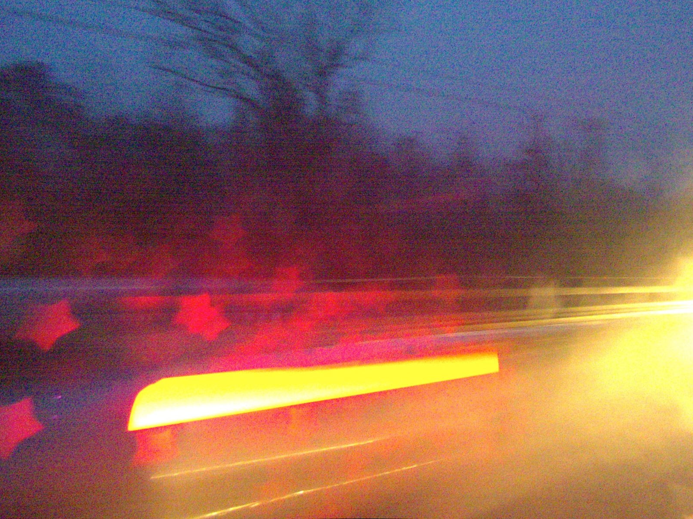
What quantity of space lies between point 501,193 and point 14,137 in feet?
164

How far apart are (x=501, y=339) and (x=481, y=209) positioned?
148ft

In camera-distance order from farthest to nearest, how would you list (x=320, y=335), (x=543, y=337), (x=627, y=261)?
(x=627, y=261)
(x=543, y=337)
(x=320, y=335)

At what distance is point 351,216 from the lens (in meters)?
25.8

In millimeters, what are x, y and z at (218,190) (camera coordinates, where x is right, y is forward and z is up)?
(-9361, 31988, 4892)

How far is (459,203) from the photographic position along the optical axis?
45434mm

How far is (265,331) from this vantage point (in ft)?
6.86

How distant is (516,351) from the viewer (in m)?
2.64

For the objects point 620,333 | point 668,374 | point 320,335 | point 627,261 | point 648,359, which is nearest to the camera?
point 320,335

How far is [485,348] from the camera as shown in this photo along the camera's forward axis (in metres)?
2.64

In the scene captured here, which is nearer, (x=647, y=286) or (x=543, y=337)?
(x=543, y=337)

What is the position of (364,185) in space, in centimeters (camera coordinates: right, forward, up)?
(97, 2228, 370)

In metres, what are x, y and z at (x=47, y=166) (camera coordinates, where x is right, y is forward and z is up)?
(-12.97, 19.29, 3.90)

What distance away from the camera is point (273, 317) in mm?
2084

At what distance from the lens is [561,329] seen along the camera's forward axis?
9.31 m

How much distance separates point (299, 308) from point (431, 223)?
82.8 ft

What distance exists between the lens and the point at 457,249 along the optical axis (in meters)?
28.7

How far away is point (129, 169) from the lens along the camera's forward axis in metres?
21.2

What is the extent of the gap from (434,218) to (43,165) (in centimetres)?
1925

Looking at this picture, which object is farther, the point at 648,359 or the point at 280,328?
the point at 648,359

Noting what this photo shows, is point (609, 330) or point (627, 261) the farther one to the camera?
point (627, 261)

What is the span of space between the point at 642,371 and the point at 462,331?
497 centimetres

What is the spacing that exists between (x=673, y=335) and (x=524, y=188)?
1707 inches
